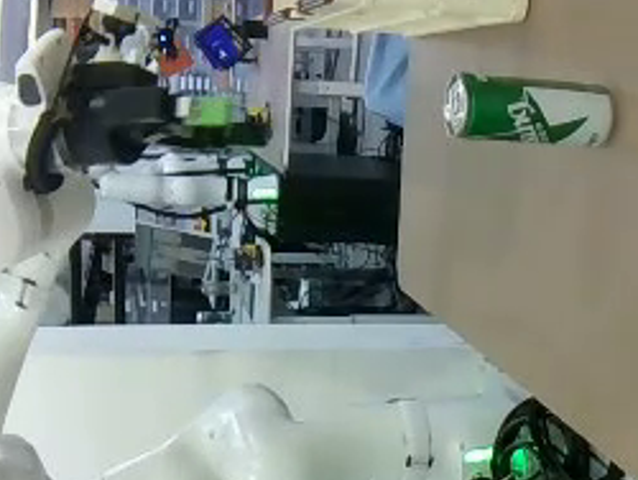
What does the green can measure across? Answer: Around 5.2 centimeters.
At what distance from the camera does the green can appear? Answer: Around 71.9 centimeters.
